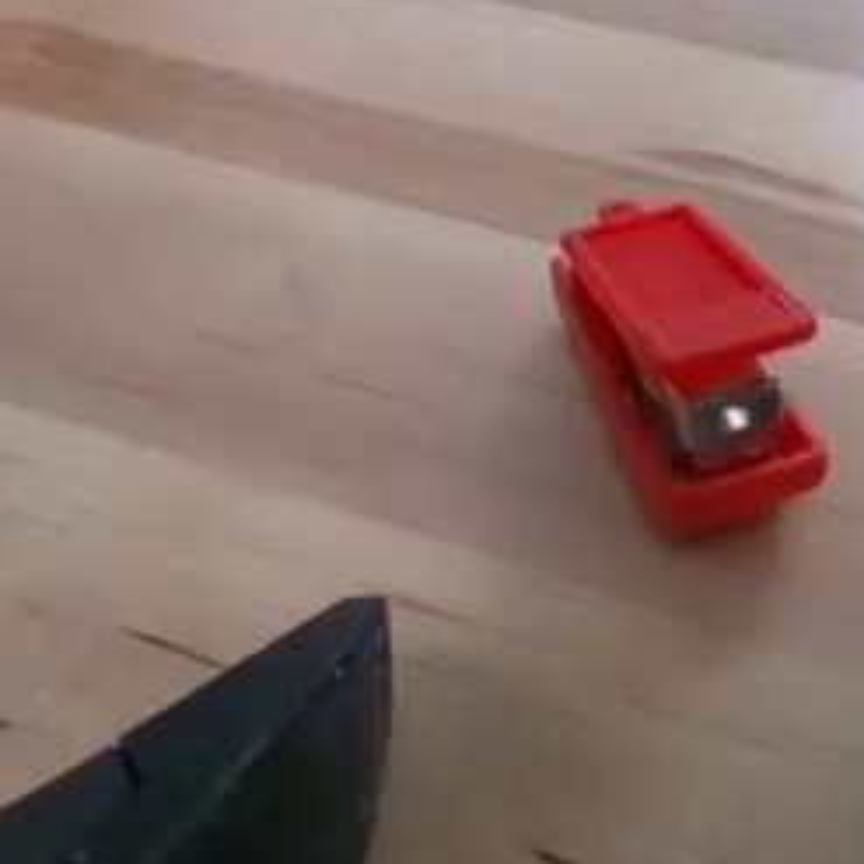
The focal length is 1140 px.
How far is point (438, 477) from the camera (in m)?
0.127
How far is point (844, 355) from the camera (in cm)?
13.5
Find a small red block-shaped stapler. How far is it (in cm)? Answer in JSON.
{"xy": [680, 309], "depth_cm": 11.0}
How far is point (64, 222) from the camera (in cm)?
15.1
